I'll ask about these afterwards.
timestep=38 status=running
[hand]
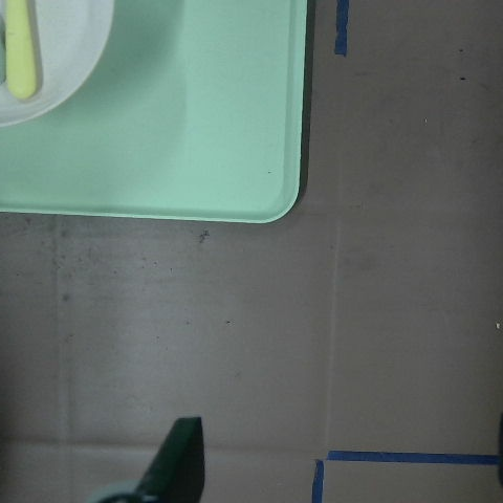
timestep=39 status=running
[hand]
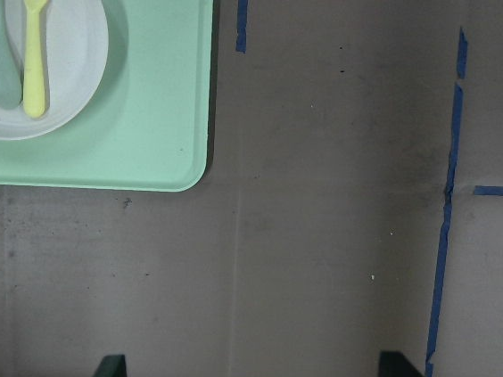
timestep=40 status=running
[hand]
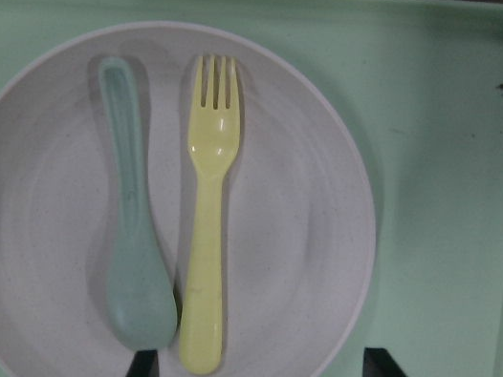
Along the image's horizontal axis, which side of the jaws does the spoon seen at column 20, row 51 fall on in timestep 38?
left

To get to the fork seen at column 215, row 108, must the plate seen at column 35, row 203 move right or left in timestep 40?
right

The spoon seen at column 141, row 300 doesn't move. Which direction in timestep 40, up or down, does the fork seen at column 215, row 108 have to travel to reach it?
down

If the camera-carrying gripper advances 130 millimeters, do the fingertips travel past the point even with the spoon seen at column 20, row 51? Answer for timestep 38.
no

